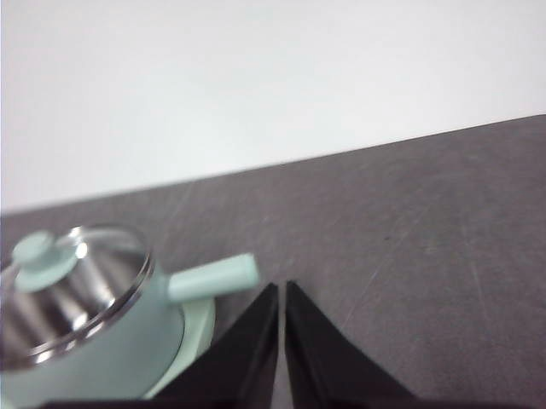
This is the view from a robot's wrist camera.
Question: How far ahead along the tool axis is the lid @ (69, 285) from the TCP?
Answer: 16 cm

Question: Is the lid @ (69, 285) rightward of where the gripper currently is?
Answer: no

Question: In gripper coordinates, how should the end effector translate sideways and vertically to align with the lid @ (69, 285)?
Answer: left by 17 cm, then down by 10 cm

